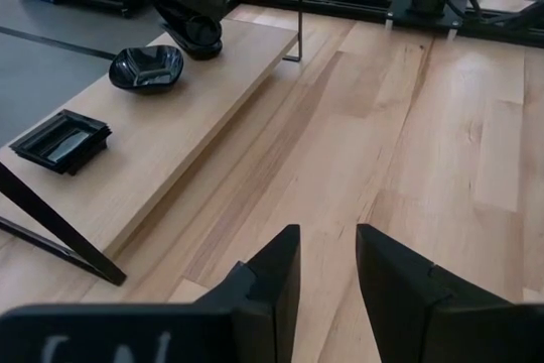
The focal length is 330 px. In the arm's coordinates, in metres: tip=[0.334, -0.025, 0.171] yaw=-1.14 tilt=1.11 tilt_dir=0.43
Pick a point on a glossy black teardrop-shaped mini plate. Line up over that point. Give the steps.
Glossy black teardrop-shaped mini plate: at (144, 72)
Where the gripper would land: below the picture
Offset right in the picture ≈ -0.195 m
Offset up in the picture ≈ 0.297 m
Picture right, in the arm's axes = (cos(yaw), sin(yaw)) = (cos(-1.14), sin(-1.14)) = (0.418, -0.909)
Picture up, in the arm's axes = (-sin(yaw), cos(yaw)) = (0.909, 0.418)
Move = offset right × picture right + offset up × picture up = -0.195 × (0.418, -0.909) + 0.297 × (0.909, 0.418) = (0.188, 0.301) m
Target = tip + move = (0.334, -0.025) + (0.188, 0.301) = (0.522, 0.276) m
Length of the move = √(0.188² + 0.301²) = 0.355 m
Already lined up (within 0.02 m)? 0.355 ≥ 0.02, so no
